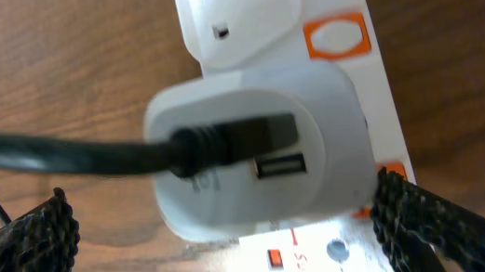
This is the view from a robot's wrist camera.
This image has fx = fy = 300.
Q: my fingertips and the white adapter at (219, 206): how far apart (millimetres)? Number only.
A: 12
